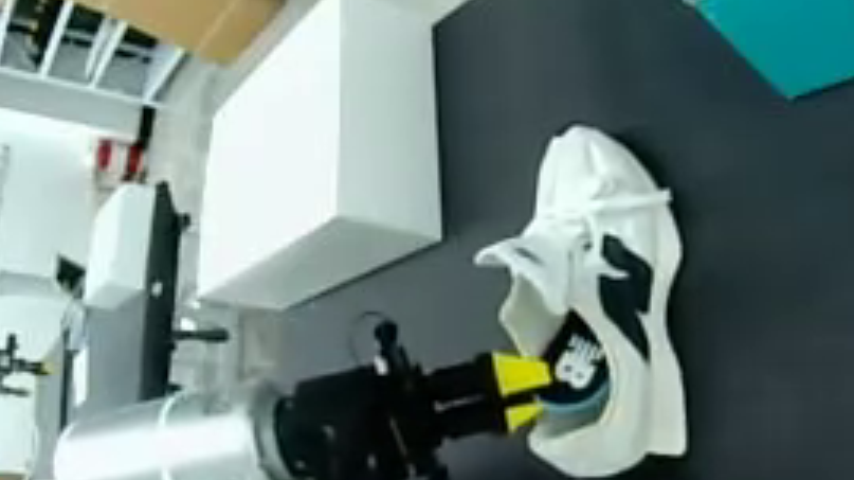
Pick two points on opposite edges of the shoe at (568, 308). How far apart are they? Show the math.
Actual size ≈ 13.5 cm
Edges: (506, 327), (671, 278)
Size in the image = sqrt((671 - 506)^2 + (327 - 278)^2) = 172 px
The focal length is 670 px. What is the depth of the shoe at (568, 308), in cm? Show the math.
Depth = focal length * actual size / size in the image = 670 * 13.5 / 172 = 52.6 cm
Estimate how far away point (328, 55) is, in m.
0.701
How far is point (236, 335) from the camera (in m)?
2.301
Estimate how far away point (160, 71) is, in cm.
450.3
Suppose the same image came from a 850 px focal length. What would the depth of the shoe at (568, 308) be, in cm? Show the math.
Depth = focal length * actual size / size in the image = 850 * 13.5 / 172 = 66.7 cm
